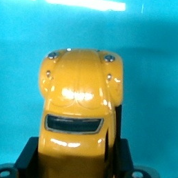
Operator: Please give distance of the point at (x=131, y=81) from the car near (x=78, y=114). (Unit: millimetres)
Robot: 113
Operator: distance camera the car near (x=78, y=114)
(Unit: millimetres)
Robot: 142
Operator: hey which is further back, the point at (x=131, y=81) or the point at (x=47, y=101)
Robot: point at (x=131, y=81)
